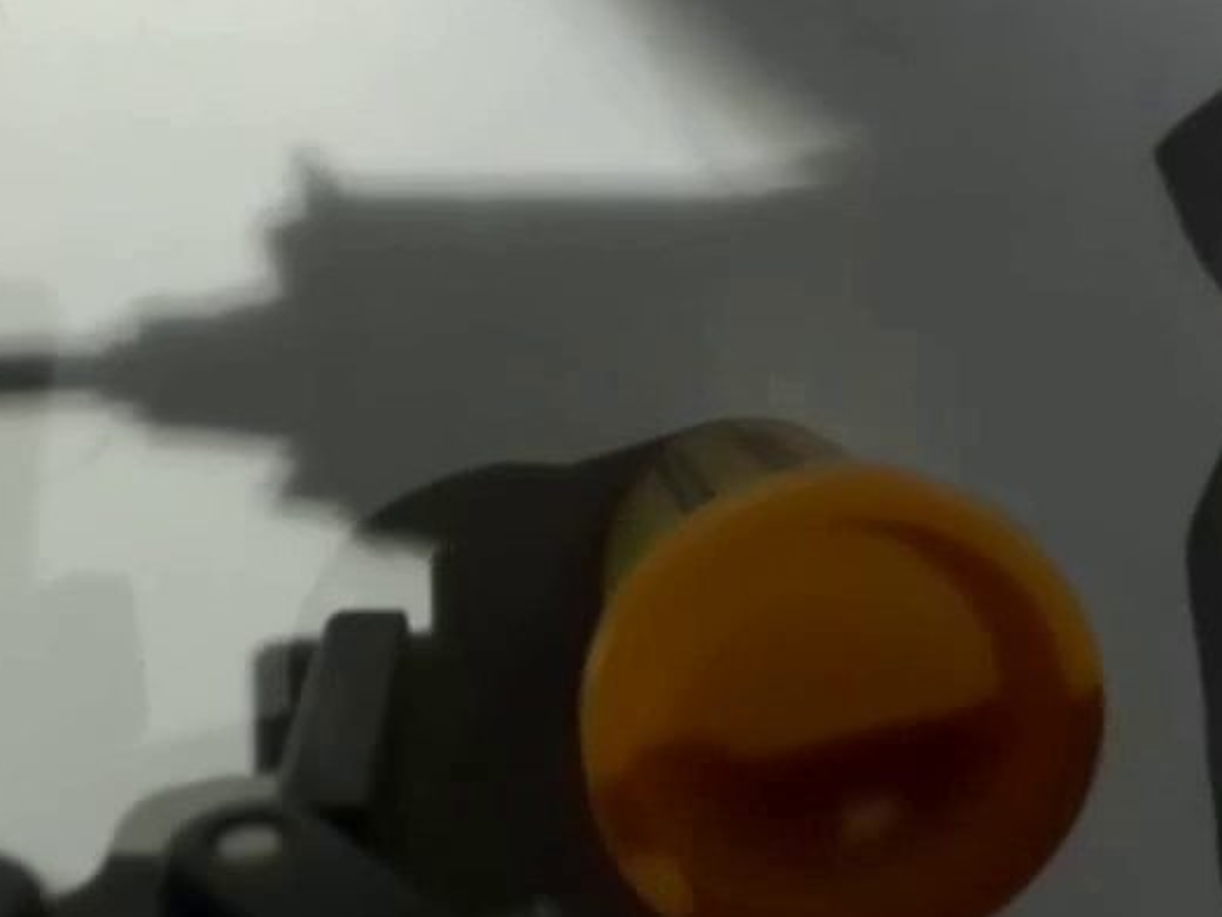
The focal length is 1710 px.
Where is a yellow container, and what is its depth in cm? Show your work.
Location: (838, 663)
Opposite edges: (600, 626), (1079, 809)
Span in pixels = √((1079 − 600)² + (809 − 626)²) = 513 px
True span ≈ 5.1 cm
Depth = focal length × true span ÷ span in pixels = 1710 × 5.1 ÷ 513 = 17.0 cm
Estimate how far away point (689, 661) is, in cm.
16.6
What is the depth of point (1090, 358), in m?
0.22
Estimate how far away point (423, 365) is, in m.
0.21
